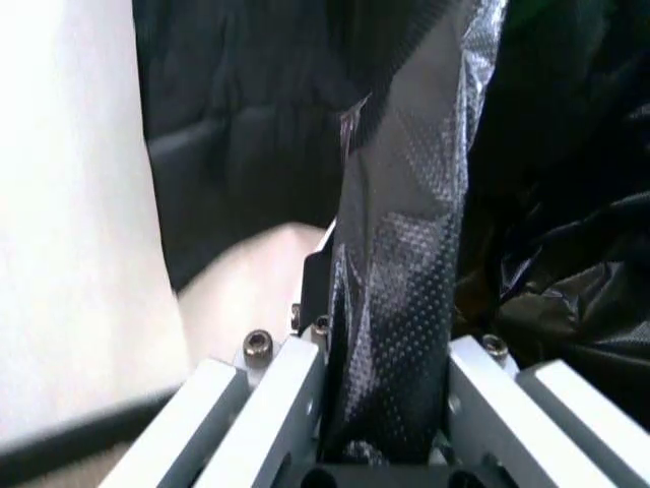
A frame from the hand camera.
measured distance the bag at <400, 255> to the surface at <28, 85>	13 inches.
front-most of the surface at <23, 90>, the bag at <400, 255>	The bag at <400, 255>.
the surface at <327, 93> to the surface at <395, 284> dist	12 inches.
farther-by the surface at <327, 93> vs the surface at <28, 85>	4 inches.
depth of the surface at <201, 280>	16 inches.
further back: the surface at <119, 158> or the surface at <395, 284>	The surface at <119, 158>.
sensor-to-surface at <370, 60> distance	13 inches.
